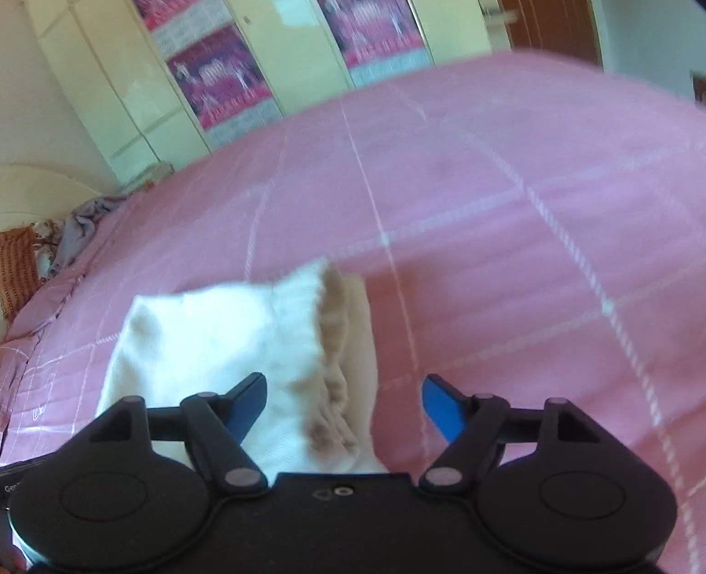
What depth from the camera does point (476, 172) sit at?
341 mm

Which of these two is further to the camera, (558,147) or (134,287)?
(134,287)

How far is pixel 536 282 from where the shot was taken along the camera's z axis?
8.95 inches

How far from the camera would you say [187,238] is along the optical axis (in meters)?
0.506

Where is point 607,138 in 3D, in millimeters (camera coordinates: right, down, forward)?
(313, -187, 305)

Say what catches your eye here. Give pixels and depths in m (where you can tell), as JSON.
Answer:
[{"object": "folded white pants", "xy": [243, 336]}, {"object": "pink bedspread", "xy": [513, 227], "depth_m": 0.270}]

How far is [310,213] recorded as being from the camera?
0.400 metres

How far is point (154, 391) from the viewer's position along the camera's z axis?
0.830ft

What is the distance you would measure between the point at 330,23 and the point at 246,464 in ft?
5.495

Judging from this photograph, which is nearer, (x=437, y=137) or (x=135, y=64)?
(x=437, y=137)

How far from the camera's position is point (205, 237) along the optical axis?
0.478 m

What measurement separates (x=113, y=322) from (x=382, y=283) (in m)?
0.422

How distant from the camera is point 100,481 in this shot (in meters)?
0.043

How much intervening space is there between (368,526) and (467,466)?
2.5 cm

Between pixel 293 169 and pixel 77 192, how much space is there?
4.440 feet

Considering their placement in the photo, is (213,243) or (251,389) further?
(213,243)

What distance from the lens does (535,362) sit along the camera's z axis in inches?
7.42

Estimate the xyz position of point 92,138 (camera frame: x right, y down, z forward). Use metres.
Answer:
(-1.426, -0.845, 1.345)
